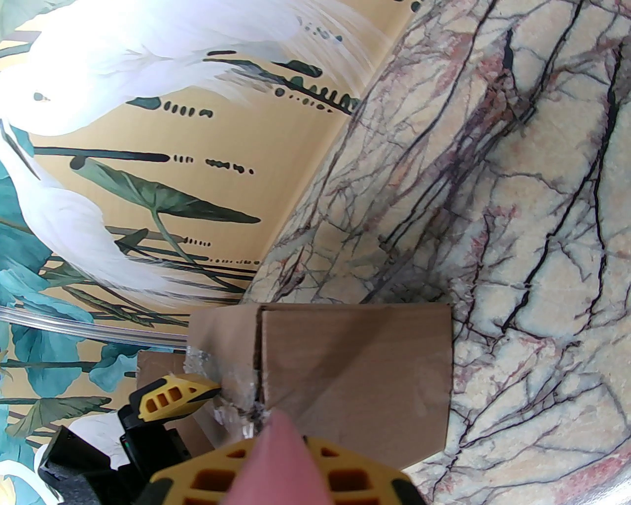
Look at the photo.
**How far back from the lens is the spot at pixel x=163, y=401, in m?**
0.215 m

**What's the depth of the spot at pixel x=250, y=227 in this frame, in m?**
0.630 m

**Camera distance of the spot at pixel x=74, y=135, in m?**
0.405 m

